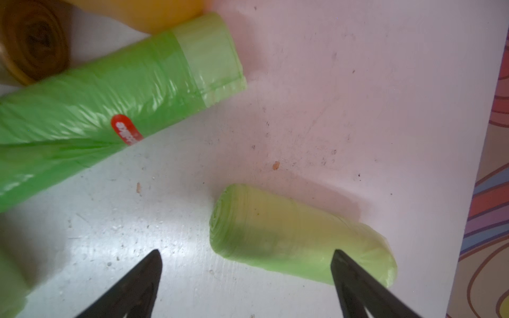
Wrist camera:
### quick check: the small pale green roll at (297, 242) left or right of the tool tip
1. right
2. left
1

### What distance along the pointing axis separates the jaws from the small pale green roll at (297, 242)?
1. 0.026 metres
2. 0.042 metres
1

